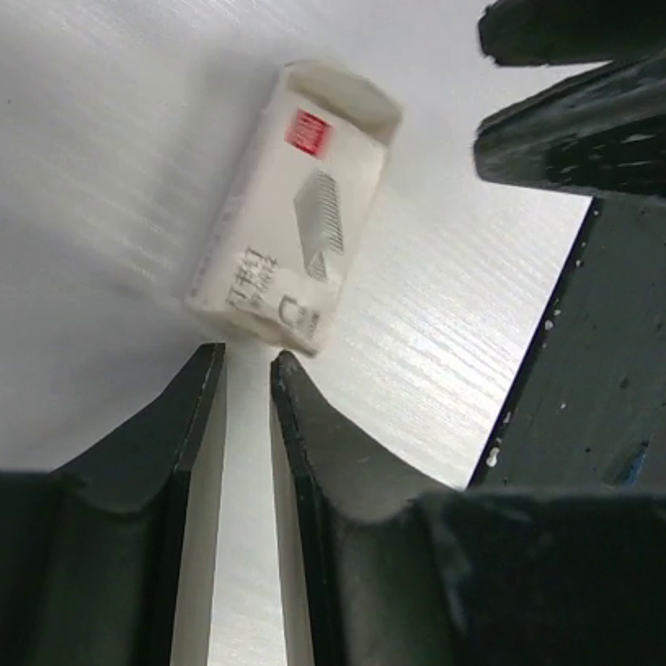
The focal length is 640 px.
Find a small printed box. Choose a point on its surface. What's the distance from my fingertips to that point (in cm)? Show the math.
Where the fingertips would meet: at (244, 367), depth ≈ 14.9 cm
Small printed box: at (284, 239), depth ≈ 14.2 cm
Ahead = object depth - fingertip depth = 14.2 - 14.9 = -0.7 cm
Right of the fingertips ≈ 0.9 cm
Down from the fingertips ≈ -2.9 cm
Straight-line distance = √(ahead² + right² + down²) = √((-0.7)² + 0.9² + (-2.9)²) = 3.1 cm
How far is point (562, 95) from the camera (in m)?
0.091
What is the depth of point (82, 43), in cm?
13.6
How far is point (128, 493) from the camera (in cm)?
6.9
